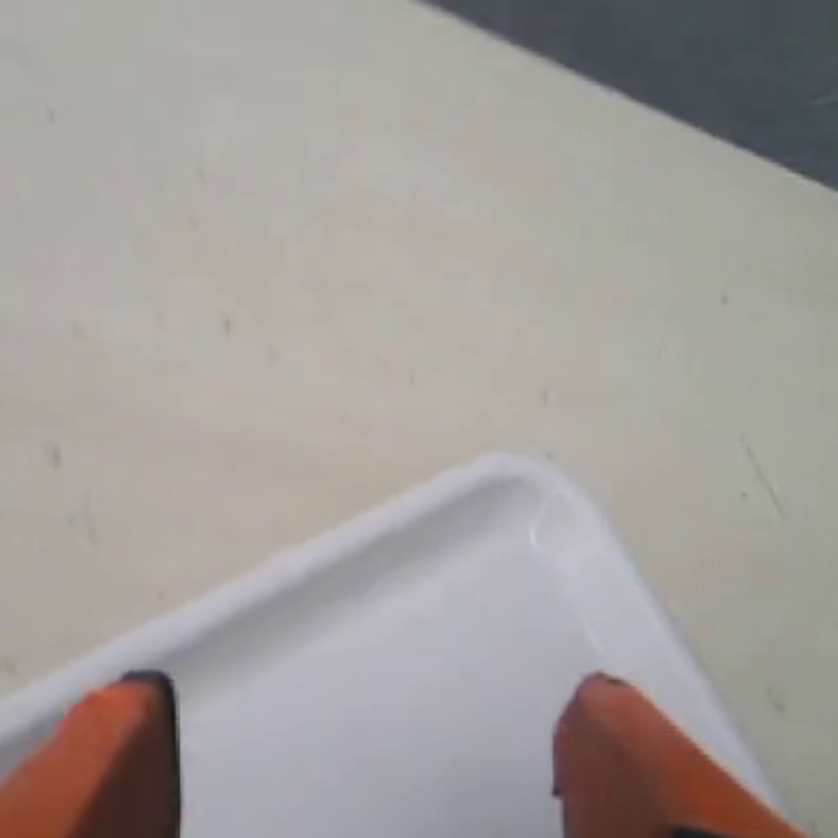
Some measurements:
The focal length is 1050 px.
- the tray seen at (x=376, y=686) z-depth: 23.7 centimetres
